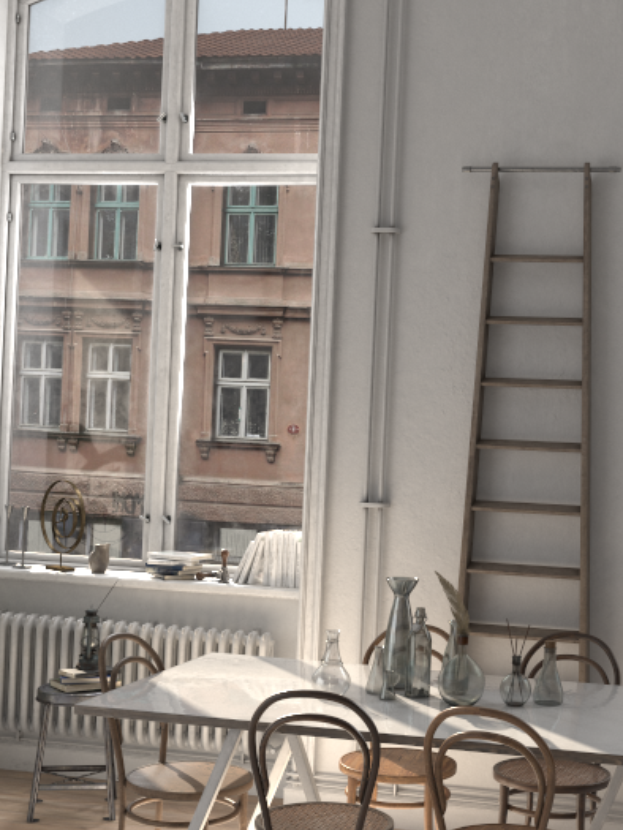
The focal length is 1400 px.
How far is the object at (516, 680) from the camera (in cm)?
469.1
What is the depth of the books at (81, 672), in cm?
599.6
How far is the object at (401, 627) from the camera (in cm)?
490.5
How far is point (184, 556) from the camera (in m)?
6.495
